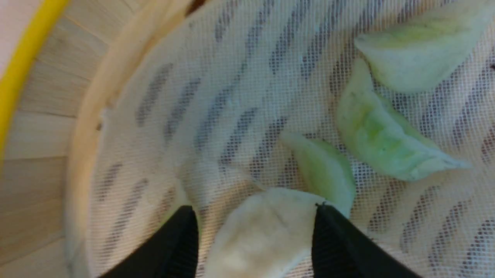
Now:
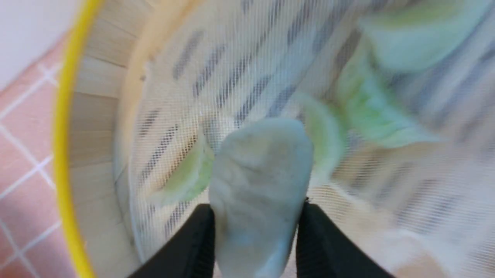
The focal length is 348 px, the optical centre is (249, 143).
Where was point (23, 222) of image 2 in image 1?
out of view
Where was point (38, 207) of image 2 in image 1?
out of view
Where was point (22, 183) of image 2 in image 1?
out of view
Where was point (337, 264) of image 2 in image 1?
on the gripper
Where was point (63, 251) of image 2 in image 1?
out of view
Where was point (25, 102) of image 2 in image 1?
out of view
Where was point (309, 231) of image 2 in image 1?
on the gripper
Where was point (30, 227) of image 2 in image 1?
out of view
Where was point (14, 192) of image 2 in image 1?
out of view
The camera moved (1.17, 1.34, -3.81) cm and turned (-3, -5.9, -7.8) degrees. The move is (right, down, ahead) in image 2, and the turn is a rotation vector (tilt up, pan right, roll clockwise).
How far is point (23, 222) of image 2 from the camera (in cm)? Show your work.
In image 1: out of view, so can't triangulate
Estimated depth ~ 22.3 cm
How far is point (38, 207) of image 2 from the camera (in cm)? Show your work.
In image 1: out of view, so can't triangulate
Estimated depth ~ 22.1 cm
